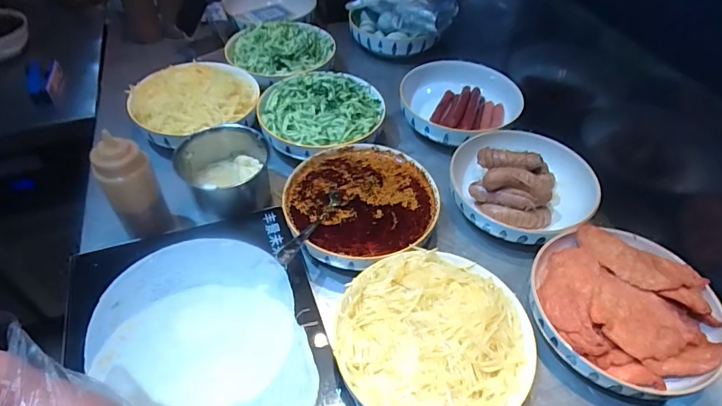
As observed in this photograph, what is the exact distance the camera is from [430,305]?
1.761ft

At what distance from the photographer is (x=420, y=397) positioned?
46.8 centimetres

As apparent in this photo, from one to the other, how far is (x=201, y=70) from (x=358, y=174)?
38.3cm

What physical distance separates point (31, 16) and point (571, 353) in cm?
129.7

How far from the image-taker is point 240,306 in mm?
576

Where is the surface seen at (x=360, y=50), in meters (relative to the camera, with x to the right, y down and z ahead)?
(-0.002, -0.362, 1.052)

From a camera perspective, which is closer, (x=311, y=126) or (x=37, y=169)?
(x=311, y=126)

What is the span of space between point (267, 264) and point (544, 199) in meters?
0.423

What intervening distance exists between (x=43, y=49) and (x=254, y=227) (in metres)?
0.813

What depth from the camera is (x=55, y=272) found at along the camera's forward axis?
1039 mm

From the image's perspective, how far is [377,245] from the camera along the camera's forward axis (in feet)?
2.014

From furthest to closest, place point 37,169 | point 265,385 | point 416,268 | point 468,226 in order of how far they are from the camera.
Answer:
point 37,169 → point 468,226 → point 416,268 → point 265,385

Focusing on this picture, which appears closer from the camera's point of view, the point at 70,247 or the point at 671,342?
the point at 671,342

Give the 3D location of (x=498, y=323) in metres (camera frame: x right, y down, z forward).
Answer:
(0.157, 0.138, 0.507)

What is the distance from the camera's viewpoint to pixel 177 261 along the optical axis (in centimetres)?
61.1

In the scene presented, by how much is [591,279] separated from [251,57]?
2.447ft

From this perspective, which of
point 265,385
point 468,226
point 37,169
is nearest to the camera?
point 265,385

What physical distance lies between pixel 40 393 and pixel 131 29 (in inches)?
39.85

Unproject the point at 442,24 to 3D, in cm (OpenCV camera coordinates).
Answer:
(18.7, -41.1, 101.9)

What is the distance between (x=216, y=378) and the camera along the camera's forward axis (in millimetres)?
511

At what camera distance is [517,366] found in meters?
0.500

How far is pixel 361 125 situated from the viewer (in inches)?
30.12

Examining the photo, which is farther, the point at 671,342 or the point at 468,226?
the point at 468,226
